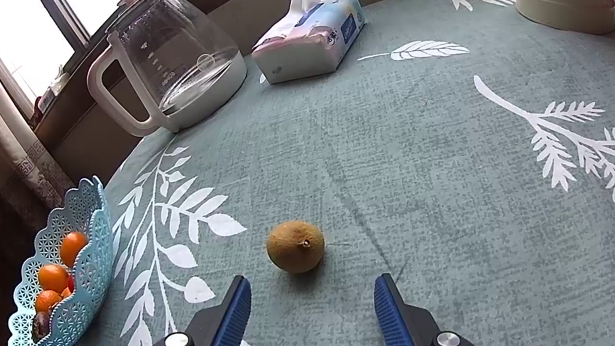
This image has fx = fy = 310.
**If the image is read out row by row starting from the top, is the tissue pack seen at (x=308, y=43) reached before the brown kiwi-like fruit seen at (x=294, y=244)?**
yes

**If y grows downward from the top of the photo, does the brown kiwi-like fruit seen at (x=294, y=244) have a smaller y than the tissue pack seen at (x=308, y=43)?**
no

**Relative to the tissue pack seen at (x=308, y=43), does the brown kiwi-like fruit seen at (x=294, y=244) belong to the foreground or the background of the shot?**
the foreground

